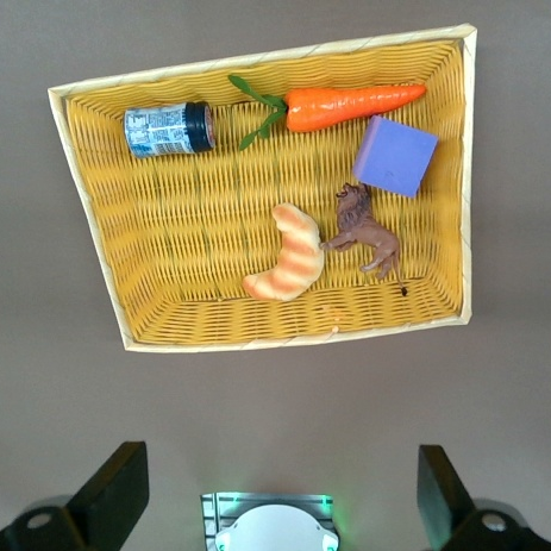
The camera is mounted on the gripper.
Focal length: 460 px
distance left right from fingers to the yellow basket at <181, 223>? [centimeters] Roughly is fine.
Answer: Left by 14 centimeters
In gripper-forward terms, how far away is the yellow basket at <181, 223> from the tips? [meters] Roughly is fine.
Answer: Approximately 0.37 meters
